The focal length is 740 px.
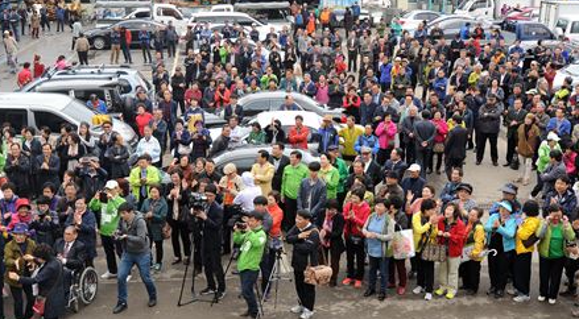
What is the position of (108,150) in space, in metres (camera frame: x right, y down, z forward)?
(-3.19, -0.15, 12.83)

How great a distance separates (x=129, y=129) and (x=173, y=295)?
236 inches

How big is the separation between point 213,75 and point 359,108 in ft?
14.1

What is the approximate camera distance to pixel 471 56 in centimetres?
2149

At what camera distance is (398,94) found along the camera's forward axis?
59.8 feet

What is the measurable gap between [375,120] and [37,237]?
7.45 meters

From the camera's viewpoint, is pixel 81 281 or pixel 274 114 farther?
pixel 274 114

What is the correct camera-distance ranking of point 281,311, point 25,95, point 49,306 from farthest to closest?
point 25,95 > point 281,311 > point 49,306

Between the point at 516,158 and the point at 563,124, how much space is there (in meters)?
2.01

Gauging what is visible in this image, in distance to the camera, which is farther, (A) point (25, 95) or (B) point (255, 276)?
(A) point (25, 95)

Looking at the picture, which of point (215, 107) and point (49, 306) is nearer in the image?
point (49, 306)

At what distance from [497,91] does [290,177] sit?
21.3ft

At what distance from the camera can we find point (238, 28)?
26.2 metres

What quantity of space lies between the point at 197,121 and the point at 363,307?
5.48m

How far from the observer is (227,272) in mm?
10864

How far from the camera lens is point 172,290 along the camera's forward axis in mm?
10428

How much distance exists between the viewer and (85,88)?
54.7ft

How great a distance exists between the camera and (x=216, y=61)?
2232 centimetres

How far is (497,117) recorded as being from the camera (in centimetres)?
1535

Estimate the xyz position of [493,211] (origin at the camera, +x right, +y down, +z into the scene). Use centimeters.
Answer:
(274, 70, 1005)

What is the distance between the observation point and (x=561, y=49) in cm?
2248

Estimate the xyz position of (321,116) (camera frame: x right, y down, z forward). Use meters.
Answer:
(0.69, -0.93, 16.02)

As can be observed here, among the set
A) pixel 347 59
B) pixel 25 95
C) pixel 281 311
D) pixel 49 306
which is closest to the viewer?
pixel 49 306
